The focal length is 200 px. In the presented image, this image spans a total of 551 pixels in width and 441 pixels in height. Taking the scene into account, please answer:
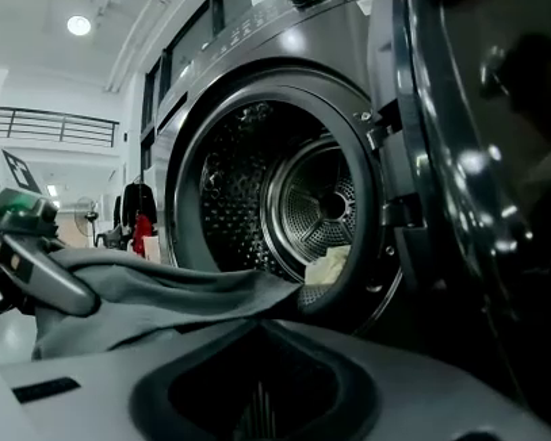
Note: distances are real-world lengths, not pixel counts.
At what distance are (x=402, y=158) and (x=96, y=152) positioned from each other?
548.3 cm

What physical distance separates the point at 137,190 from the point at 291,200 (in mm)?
2917

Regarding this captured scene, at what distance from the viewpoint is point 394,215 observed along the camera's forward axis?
0.521 ft

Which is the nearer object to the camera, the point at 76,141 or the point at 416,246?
the point at 416,246

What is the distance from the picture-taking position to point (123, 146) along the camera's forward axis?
11.544ft

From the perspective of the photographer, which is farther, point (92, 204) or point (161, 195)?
point (92, 204)

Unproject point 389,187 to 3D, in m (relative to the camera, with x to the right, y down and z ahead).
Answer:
(0.092, -0.026, 0.153)

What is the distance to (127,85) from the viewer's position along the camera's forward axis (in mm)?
3765

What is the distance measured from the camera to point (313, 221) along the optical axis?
74.3cm

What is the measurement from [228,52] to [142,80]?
5233mm

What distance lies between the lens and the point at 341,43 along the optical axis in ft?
0.634

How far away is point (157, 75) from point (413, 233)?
17.088 ft

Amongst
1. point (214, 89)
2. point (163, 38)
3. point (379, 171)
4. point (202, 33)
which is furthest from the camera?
point (163, 38)

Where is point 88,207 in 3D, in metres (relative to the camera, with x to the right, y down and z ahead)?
(-4.049, -0.272, 3.419)

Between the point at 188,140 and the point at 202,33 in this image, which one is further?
the point at 202,33

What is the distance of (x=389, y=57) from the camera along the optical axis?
0.114 metres

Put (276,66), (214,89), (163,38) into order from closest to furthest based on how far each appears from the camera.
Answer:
(276,66), (214,89), (163,38)

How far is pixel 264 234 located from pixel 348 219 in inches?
11.79

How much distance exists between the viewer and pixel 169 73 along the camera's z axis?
315.3 centimetres

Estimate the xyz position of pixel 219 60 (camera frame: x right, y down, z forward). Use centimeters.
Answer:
(-9.7, -29.5, 30.7)

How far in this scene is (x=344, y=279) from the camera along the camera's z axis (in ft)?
0.733

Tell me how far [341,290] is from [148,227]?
3.077m

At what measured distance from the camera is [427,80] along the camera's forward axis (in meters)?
0.072
